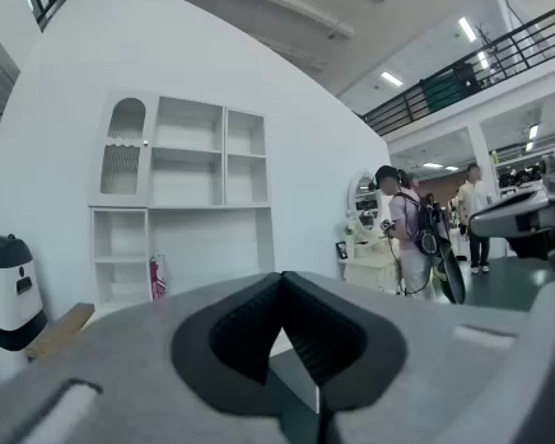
1. For this image, is the point at [183, 178] less than 100 inches away from the camera? Reply YES or NO.
YES.
2. Estimate depth: the point at [127, 219]. Round it.
Roughly 37 inches.
3. What is the true 3D distance from the point at [322, 78] to the point at [290, 199]? Round it.
Roughly 214 inches.
4. Estimate the distance that separates the point at [127, 219] and the point at [164, 249]. Round it.
Roughly 11 inches.
5. Who is nearer to the camera, the point at [195, 243] or the point at [322, 78]?
The point at [195, 243].
6. Is it the case that the point at [164, 249] is closer to the camera than the point at [290, 199]? Reply YES or NO.
YES.
7. Say how far the point at [195, 243] is from the point at [267, 56]. Round it.
Roughly 71 inches.
